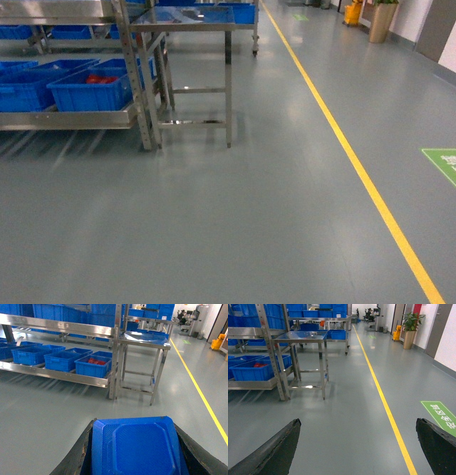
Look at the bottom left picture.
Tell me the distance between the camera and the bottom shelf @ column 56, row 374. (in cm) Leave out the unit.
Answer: 170
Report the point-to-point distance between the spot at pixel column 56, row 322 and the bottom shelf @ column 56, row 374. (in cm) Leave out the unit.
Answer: 57
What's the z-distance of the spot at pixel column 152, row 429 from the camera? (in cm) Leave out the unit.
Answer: 7
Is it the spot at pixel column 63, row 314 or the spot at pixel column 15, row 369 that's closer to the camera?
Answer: spot at pixel column 63, row 314
